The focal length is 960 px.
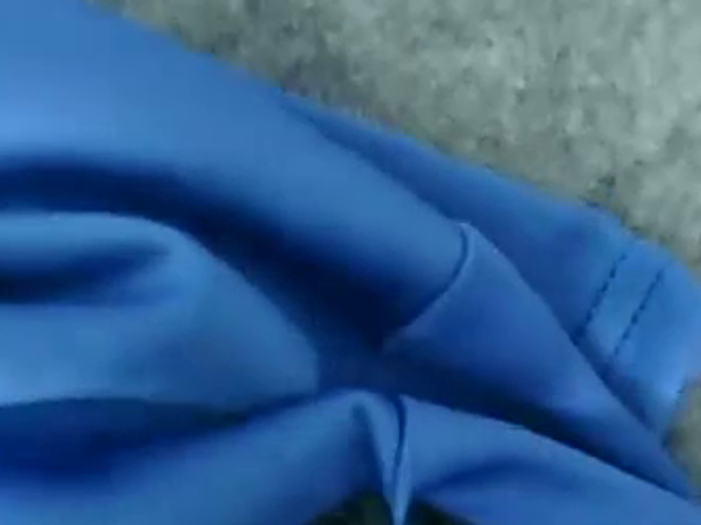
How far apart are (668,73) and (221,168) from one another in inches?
2.52

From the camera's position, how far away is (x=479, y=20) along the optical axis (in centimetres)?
13.7

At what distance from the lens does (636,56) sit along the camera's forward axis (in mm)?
135

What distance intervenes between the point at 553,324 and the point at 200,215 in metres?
0.048

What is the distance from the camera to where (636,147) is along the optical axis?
13.8cm

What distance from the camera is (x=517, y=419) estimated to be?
0.440ft

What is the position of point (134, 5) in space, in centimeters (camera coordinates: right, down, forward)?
(-3.0, -3.6, 14.3)

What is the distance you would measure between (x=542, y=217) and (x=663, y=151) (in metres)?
0.021

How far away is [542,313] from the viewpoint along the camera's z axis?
128 mm

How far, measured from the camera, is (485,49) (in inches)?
5.42

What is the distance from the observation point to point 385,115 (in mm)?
142

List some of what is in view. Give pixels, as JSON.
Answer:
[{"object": "crumpled blue cotton shirt", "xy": [90, 273]}]

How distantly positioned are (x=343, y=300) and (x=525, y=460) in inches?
1.29

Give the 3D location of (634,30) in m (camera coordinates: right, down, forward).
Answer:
(0.040, -0.032, 0.135)

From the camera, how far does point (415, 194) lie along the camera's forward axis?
0.423 feet
